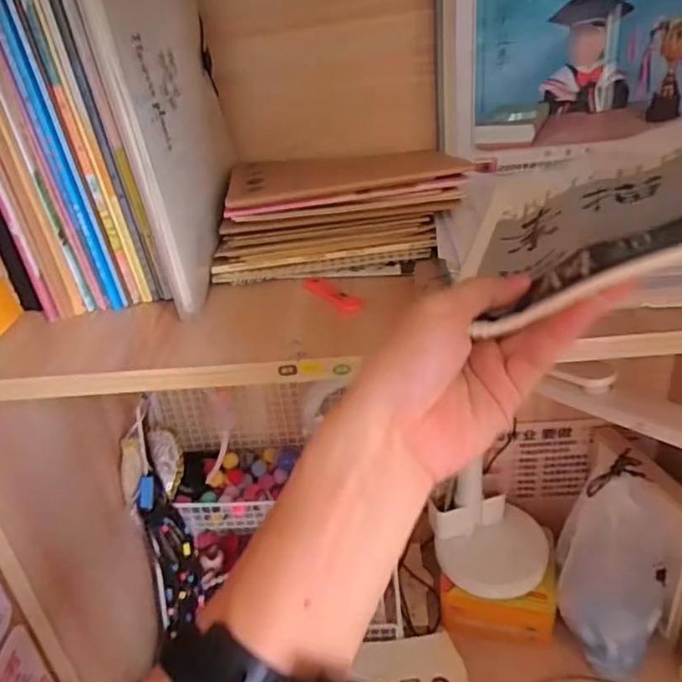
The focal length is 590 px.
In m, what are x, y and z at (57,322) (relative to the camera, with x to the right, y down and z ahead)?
(-0.228, -0.016, 0.469)

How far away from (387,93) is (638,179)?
1.080 ft

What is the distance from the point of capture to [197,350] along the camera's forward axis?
0.425m

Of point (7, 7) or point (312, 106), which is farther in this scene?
point (312, 106)

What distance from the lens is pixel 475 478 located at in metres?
0.755

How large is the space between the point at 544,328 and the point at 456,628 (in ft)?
2.001

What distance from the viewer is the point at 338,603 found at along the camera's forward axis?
0.844ft

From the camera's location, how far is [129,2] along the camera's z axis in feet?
1.182

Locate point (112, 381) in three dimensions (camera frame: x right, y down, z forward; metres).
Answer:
(-0.146, 0.025, 0.376)

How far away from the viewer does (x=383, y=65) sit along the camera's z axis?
57.8cm

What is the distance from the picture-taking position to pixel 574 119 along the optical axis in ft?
1.885

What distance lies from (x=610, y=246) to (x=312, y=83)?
0.404m

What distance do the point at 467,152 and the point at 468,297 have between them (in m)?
0.344

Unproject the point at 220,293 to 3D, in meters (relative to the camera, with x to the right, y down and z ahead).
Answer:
(-0.100, -0.040, 0.483)

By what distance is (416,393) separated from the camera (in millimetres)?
271

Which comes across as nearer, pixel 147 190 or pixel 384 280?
pixel 147 190

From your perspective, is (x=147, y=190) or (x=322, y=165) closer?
(x=147, y=190)

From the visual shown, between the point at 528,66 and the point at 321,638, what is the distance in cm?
51.7

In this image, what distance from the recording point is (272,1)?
532mm

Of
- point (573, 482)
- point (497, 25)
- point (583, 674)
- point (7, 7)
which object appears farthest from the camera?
point (573, 482)

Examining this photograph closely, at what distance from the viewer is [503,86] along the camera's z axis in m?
0.555

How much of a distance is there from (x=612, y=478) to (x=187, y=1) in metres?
0.634

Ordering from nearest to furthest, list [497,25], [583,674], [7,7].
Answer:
[7,7], [497,25], [583,674]
